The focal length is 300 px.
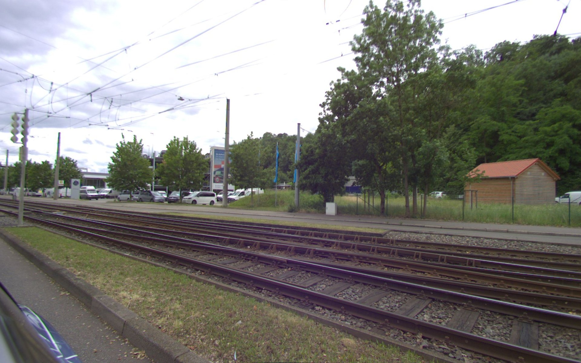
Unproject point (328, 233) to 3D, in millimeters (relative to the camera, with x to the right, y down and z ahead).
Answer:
(1717, 2086, 12131)

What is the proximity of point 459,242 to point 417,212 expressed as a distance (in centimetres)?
1150

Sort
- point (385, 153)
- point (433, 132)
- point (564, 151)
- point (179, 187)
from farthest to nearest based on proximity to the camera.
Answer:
point (564, 151)
point (179, 187)
point (385, 153)
point (433, 132)

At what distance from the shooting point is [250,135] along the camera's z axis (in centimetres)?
3177

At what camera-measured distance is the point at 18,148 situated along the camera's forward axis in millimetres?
11985

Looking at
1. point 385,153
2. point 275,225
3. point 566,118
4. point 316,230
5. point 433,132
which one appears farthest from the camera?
point 566,118

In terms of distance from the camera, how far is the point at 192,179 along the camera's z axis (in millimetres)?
40566

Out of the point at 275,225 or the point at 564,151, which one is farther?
the point at 564,151

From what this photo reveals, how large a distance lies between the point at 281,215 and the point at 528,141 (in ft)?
156

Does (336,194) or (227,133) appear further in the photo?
(227,133)

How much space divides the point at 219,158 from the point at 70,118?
46.7 meters

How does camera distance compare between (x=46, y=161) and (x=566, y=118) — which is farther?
(x=46, y=161)

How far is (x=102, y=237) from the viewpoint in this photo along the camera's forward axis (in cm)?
966

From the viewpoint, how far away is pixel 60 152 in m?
51.6

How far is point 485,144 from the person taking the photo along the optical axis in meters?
51.8

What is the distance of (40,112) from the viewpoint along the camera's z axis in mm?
17209

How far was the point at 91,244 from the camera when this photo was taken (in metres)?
8.01

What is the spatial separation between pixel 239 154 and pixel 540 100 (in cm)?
5293

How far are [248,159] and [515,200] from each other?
25.9 meters

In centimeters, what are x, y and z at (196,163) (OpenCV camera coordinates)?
(-1128, -208, 3802)

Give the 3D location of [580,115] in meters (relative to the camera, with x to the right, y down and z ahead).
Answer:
(39.69, -8.48, 40.69)

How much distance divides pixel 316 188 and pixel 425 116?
11.0m

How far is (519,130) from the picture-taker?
44.7 metres
